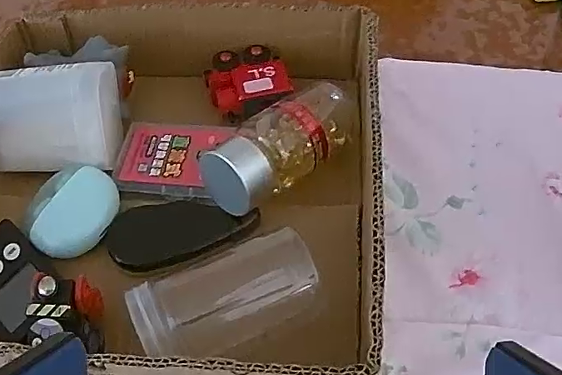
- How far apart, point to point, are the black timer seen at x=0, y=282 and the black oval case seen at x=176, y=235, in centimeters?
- Just about 10.6 centimeters.
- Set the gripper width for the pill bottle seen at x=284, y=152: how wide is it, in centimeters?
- It measures about 4.2 centimeters.
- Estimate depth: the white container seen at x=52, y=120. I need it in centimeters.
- Around 34.7 centimeters.
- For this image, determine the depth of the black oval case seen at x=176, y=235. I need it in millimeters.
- Depth: 335 millimeters.
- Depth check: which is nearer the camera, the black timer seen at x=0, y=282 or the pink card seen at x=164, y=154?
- Closer: the black timer
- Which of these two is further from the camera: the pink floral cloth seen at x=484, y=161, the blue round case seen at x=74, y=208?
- Farther: the pink floral cloth
